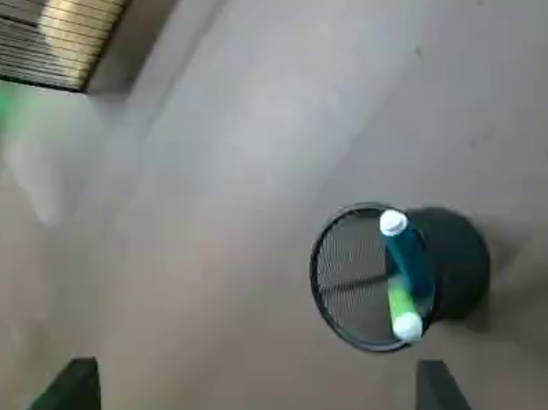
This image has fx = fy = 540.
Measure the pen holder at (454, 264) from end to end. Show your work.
Actual size ≈ 12.5 cm
Endpoints: (309, 278), (489, 278)
Apparent size = 489 - 309 = 180 px
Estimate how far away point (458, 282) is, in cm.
33.5
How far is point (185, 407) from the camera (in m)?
0.569
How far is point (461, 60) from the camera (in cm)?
39.1
